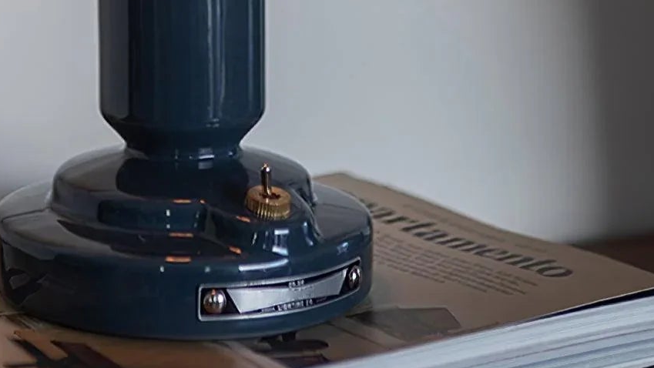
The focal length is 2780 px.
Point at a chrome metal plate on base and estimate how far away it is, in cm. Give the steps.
Location: (276, 296)
Edges: (199, 310), (359, 279)
Size in the image = sqrt((359 - 199)**2 + (310 - 279)**2) = 163 px
Actual size ~ 4.8 cm
Distance = focal length * actual size / size in the image = 2780 * 4.8 / 163 = 81.9 cm
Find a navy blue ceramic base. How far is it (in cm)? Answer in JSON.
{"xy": [180, 169], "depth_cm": 86.1}
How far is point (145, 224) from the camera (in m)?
0.837
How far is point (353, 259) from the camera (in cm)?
84.7
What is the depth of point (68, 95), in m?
1.040
